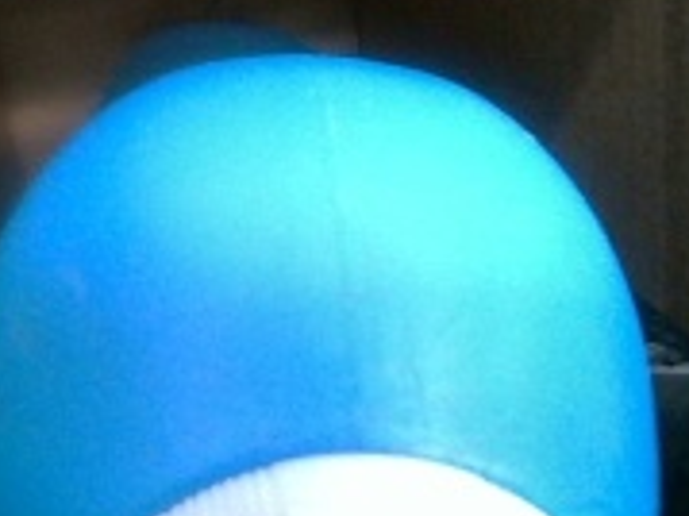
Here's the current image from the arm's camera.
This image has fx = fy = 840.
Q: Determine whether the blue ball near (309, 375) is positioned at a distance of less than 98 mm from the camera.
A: Yes.
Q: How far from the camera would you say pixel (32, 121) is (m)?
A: Approx. 0.197 m.
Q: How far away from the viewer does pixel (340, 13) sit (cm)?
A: Approx. 20.4 cm.
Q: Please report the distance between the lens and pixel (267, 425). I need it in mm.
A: Approx. 61 mm.
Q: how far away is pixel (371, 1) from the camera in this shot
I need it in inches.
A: Approx. 7.5 in.
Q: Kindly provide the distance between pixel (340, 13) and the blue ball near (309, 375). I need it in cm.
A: Approx. 15.8 cm.
